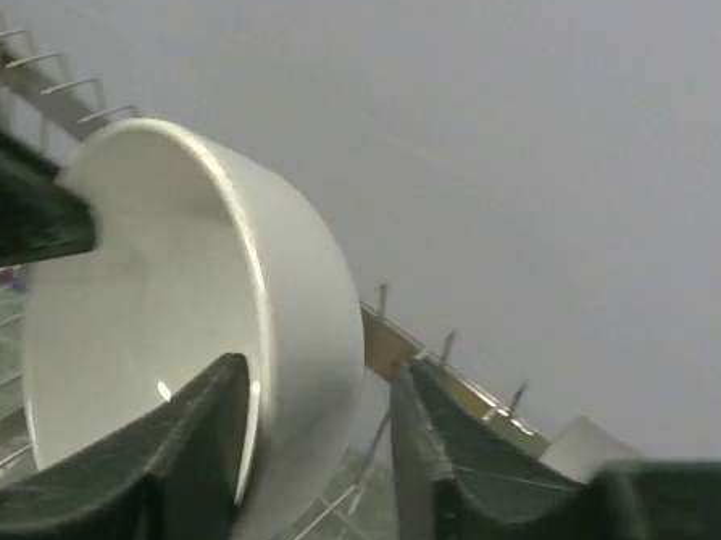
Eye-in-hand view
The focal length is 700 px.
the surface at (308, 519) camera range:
59.4 centimetres
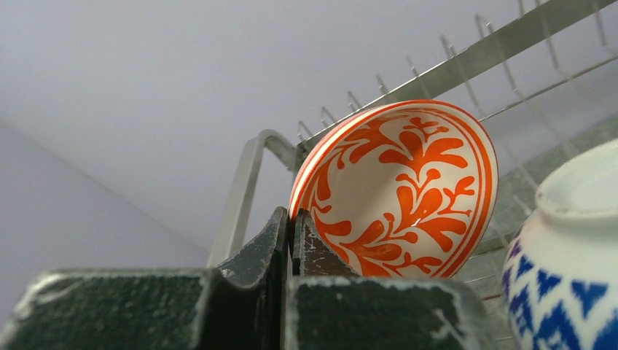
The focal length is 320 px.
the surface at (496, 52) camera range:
26.2 centimetres
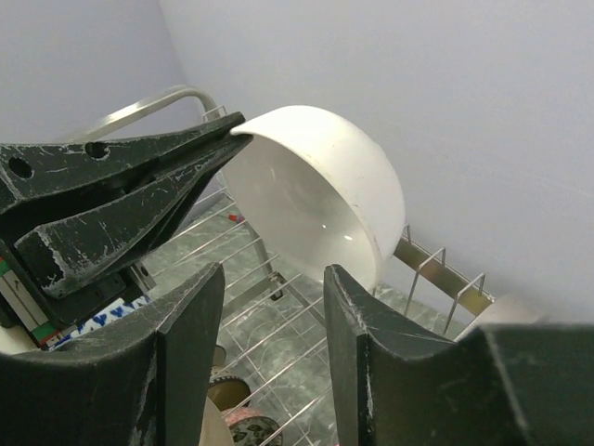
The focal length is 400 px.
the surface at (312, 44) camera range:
52.7 centimetres
